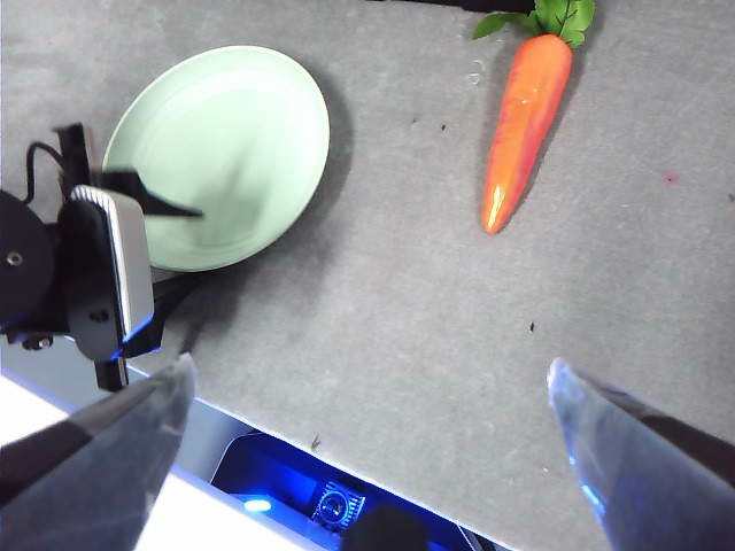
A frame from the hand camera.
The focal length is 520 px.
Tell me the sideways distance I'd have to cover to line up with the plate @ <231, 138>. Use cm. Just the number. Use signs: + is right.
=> -12.1
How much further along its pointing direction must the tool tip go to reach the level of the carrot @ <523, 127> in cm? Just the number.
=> 23.8
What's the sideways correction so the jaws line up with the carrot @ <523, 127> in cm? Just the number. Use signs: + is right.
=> 9.7
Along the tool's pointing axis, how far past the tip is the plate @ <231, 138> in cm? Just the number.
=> 33.3
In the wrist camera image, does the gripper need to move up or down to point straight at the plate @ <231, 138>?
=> up
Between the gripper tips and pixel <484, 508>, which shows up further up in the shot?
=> the gripper tips
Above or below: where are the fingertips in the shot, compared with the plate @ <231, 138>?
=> below
